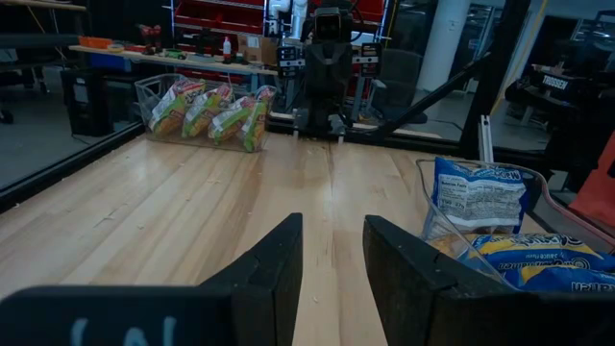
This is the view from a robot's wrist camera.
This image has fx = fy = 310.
<question>Measure the width of the blue packet @ 481,196 from the image. Use cm.</question>
<answer>7.5 centimeters.</answer>
<question>The blue packet @ 481,196 length (cm)?</question>
<answer>12.1 centimeters.</answer>
<question>The blue packet @ 481,196 or the blue-and-yellow Maruchan noodle packet @ 513,251: which one is farther away from the camera?</question>
<answer>The blue packet.</answer>
